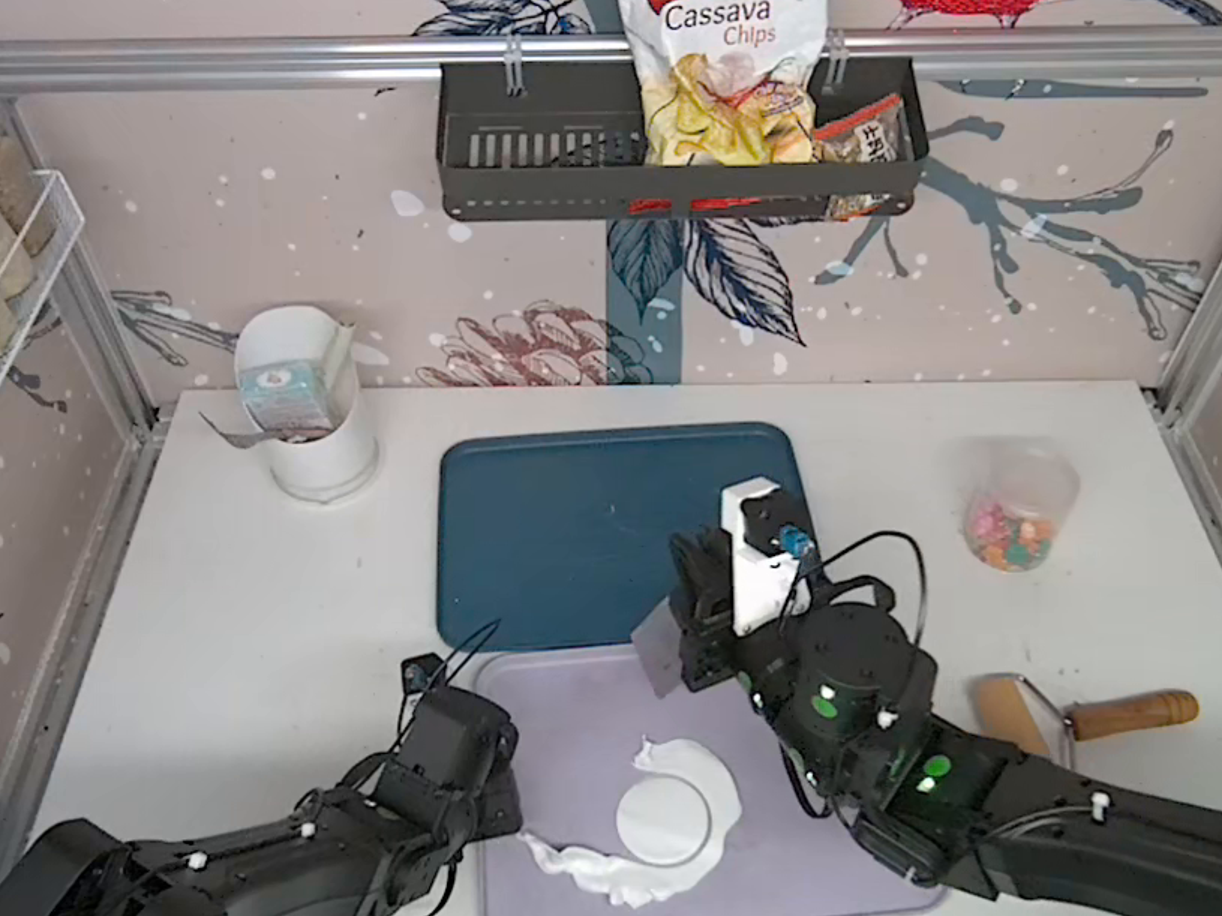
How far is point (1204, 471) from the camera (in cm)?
121.9
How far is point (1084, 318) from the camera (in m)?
1.219
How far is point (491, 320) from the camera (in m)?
1.202
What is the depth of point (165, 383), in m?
1.248
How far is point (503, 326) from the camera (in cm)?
120.8
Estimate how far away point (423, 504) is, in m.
1.134
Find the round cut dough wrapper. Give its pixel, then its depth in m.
(663, 820), 0.911 m
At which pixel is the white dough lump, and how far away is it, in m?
(633, 882), 0.868 m
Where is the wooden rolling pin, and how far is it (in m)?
(1012, 714), 0.956 m
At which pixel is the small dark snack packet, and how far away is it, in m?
(876, 132), 0.871 m
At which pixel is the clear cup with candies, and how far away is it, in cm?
(1017, 499), 103.8 cm
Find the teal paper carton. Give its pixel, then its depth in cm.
(287, 396), 106.2 cm
